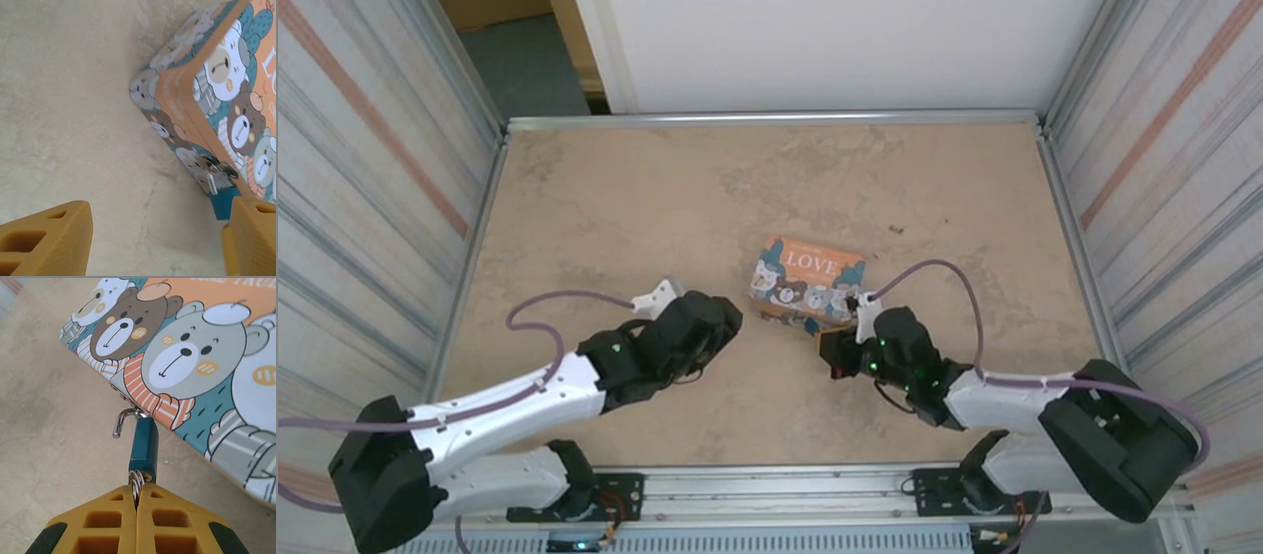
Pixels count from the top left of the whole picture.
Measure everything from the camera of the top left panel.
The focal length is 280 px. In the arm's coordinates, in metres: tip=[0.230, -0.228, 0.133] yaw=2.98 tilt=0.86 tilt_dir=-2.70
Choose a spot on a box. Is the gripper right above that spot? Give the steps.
Box: pixel (244, 85)
Spot straight below the gripper: (37, 163)
Error right in the picture ≈ 0.122 m
Error up in the picture ≈ 0.053 m
Picture right, in the arm's axes = (cos(yaw), sin(yaw)) = (cos(2.98), sin(2.98)) = (-0.987, 0.161)
Picture up, in the arm's axes = (-sin(yaw), cos(yaw)) = (-0.161, -0.987)
Move = error right × picture right + error up × picture up = 0.122 × (-0.987, 0.161) + 0.053 × (-0.161, -0.987) = (-0.129, -0.033) m
Goal = tip + move = (0.230, -0.228) + (-0.129, -0.033) = (0.101, -0.261) m
Distance to move = √((-0.129)² + (-0.033)²) = 0.133 m
Lined up (within 0.02 m)? 0.133 ≥ 0.02, so no
